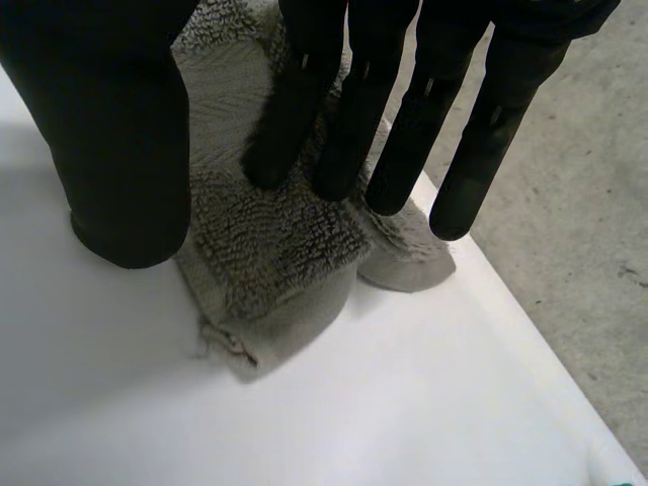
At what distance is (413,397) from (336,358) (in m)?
0.04

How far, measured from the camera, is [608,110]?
1.262ft

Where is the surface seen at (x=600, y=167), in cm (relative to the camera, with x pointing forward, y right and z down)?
(39.5, 28.0, -7.2)

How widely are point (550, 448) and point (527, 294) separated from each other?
0.822 feet

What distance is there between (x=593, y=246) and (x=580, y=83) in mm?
165

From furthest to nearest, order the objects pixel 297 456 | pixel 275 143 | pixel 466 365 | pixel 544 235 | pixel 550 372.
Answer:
pixel 544 235 > pixel 550 372 > pixel 466 365 > pixel 275 143 > pixel 297 456

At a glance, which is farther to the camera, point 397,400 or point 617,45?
point 617,45

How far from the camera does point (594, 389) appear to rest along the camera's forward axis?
425mm

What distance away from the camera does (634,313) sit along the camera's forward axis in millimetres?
396

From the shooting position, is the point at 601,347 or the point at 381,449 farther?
the point at 601,347

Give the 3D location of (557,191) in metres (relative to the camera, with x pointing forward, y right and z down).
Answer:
(0.420, 0.251, -0.051)

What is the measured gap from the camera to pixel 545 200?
1.405 ft

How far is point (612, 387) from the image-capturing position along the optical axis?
1.365ft

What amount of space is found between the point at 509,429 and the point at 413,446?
0.315 feet

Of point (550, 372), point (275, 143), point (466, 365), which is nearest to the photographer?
point (275, 143)

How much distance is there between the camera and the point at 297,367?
120mm

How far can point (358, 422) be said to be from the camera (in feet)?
0.40

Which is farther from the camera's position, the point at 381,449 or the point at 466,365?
the point at 466,365

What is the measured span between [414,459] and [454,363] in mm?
75

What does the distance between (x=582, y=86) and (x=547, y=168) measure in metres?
0.08

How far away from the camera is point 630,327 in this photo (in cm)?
39.9

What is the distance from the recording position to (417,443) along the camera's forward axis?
138mm

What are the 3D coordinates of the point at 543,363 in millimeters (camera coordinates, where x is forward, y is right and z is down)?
(350, 197, 110)
